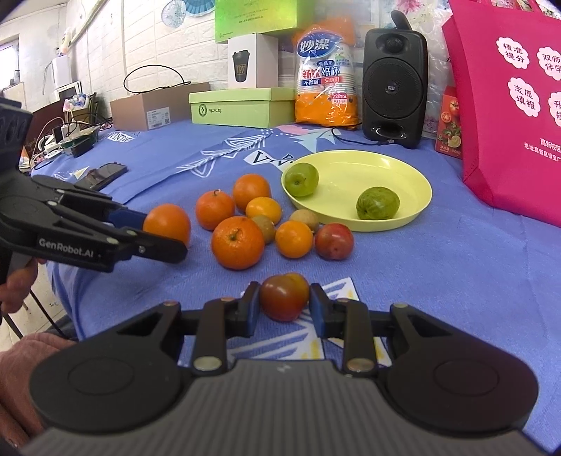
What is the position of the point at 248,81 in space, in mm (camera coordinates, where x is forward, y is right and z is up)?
(607, -90, 377)

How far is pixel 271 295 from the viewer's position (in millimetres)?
133

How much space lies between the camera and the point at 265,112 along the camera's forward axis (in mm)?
565

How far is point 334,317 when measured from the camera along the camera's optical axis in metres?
0.095

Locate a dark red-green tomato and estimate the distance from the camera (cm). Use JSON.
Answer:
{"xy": [285, 296], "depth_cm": 13.2}

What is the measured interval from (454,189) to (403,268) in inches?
8.24

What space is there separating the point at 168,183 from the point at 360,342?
1.213 feet

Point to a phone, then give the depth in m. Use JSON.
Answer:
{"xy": [105, 173], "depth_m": 0.421}

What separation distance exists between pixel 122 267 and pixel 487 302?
33.0 cm

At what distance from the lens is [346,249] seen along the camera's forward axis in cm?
20.7

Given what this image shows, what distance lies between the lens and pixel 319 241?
21.4 centimetres

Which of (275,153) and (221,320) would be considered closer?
(221,320)

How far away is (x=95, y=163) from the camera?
518 mm

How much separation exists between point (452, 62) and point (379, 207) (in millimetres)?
397

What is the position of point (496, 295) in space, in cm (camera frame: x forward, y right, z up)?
(16.4, 18.5, -6.0)

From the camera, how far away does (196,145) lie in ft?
1.688

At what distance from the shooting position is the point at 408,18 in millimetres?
406

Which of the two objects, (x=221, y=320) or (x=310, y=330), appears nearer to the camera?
(x=221, y=320)

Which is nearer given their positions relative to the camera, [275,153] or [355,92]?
[275,153]

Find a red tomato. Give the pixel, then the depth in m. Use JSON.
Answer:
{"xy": [334, 240], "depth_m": 0.207}
